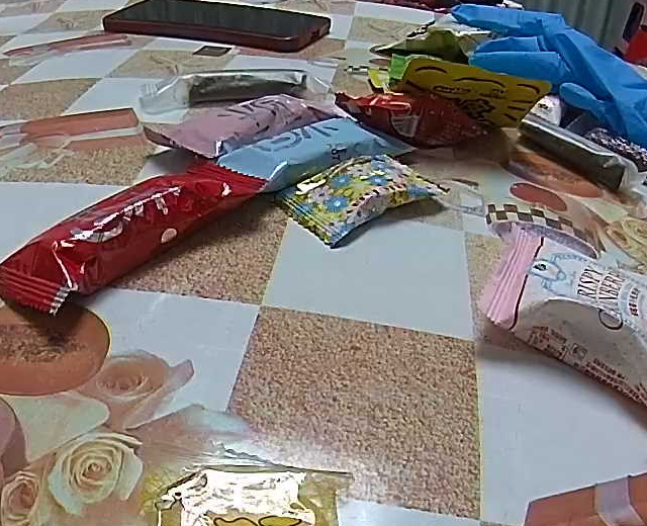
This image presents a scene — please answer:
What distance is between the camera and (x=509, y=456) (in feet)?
0.49

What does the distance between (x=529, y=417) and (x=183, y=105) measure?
232 mm

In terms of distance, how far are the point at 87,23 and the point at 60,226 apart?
1.166ft

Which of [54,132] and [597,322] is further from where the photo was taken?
[54,132]

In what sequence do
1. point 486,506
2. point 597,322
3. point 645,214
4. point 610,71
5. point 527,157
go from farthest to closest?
point 610,71 → point 527,157 → point 645,214 → point 597,322 → point 486,506

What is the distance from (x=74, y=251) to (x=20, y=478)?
0.235 feet

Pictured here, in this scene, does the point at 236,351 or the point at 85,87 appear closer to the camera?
the point at 236,351

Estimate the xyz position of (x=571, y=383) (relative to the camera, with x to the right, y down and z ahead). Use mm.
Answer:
(75, 32, 174)

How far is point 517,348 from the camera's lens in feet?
0.60

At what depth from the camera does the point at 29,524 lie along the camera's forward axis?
119 mm

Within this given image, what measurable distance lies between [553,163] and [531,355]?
0.505 ft

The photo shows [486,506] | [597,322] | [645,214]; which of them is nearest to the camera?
[486,506]

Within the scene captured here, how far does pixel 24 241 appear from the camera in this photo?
209 mm

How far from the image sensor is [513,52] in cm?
35.3

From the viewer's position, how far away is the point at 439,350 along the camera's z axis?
0.587 feet

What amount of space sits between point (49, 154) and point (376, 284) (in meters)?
0.16

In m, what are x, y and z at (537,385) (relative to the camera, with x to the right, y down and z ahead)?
(0.062, 0.033, 0.171)

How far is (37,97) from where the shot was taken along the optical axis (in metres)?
0.32

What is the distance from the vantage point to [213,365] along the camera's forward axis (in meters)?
0.16

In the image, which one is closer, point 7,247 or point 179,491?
point 179,491

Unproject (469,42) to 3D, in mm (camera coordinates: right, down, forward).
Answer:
(96, -147, 385)

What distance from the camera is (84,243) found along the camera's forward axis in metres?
0.18

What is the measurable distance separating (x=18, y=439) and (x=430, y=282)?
13.5 cm
